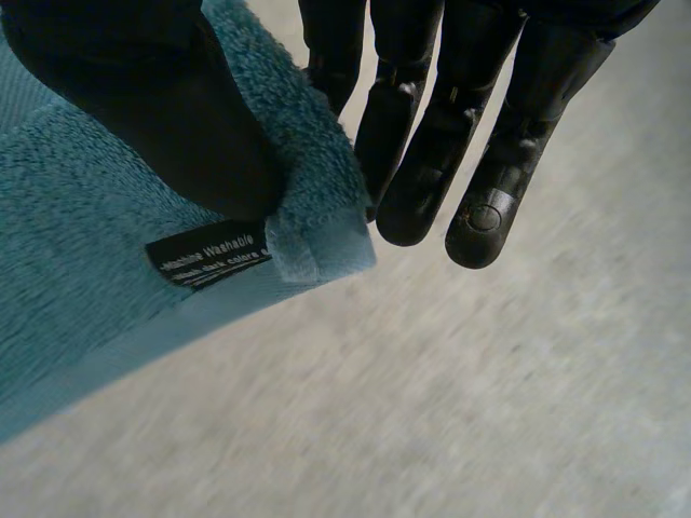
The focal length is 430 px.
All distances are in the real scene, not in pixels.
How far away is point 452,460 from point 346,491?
17.0 cm

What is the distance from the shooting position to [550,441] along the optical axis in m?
0.690

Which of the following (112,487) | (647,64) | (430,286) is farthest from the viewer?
(647,64)

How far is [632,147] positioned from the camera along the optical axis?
80.7cm

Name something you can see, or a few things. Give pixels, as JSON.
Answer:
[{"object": "black care label", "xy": [211, 260]}]

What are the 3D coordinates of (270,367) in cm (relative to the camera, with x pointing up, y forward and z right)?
(-14.5, 54.9, -9.2)

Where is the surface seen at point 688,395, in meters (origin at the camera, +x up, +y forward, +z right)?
(-0.269, 0.809, 0.665)

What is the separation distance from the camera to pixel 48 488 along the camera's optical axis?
46.1 cm

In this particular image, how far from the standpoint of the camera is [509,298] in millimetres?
684

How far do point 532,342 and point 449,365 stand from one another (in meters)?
0.162

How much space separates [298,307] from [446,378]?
0.824 feet

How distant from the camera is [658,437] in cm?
77.4

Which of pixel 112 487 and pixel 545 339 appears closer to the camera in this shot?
pixel 112 487

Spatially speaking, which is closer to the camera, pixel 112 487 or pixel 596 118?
pixel 112 487

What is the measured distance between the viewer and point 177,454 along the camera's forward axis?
1.657ft

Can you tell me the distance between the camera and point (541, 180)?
28.59 inches

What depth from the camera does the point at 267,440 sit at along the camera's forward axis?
0.540m

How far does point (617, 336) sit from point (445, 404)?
0.372 meters
